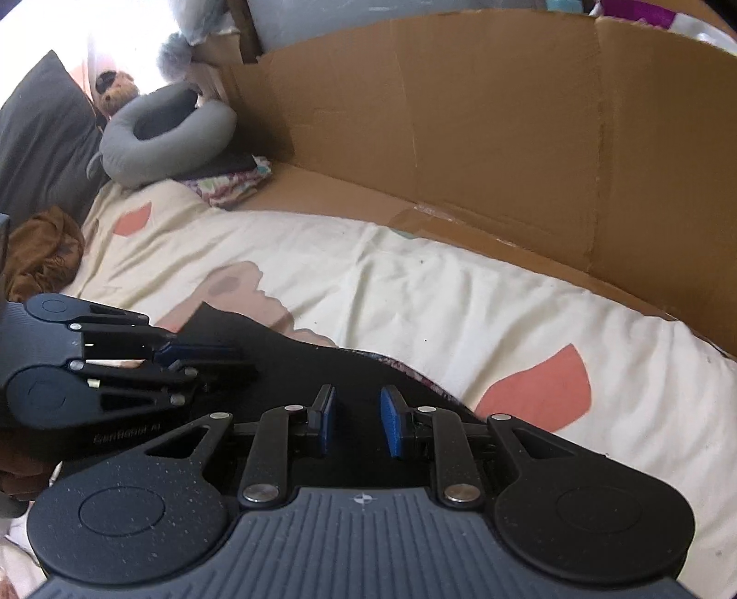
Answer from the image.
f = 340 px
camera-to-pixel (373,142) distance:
386 mm
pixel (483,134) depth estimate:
258 mm
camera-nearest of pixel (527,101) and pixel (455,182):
Pixel (527,101)
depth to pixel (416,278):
274 mm
